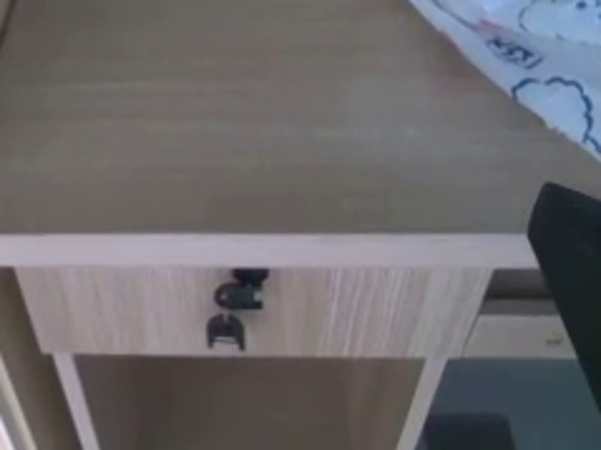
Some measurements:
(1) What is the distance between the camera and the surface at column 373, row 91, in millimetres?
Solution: It's 527 mm away.
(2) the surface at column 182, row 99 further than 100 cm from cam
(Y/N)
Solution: N
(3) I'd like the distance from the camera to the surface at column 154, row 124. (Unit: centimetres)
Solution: I'd say 49.6 cm.
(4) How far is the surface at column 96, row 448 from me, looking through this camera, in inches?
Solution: Looks like 26.6 in.
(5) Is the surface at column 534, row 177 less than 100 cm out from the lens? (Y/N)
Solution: Y
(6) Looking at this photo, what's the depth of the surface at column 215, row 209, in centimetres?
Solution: 45.7 cm or so.
